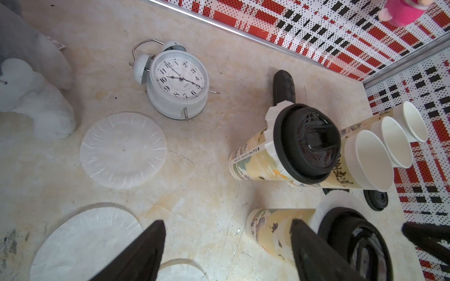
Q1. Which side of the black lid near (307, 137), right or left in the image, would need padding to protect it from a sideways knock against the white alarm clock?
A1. Left.

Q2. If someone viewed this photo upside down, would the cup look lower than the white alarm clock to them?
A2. No.

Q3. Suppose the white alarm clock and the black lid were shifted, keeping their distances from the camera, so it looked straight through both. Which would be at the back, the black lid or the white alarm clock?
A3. The white alarm clock.

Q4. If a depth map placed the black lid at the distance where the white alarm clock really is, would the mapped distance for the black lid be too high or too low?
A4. Too high.

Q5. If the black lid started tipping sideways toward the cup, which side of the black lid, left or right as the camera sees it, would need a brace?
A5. Right.

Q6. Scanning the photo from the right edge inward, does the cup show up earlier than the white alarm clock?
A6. Yes.

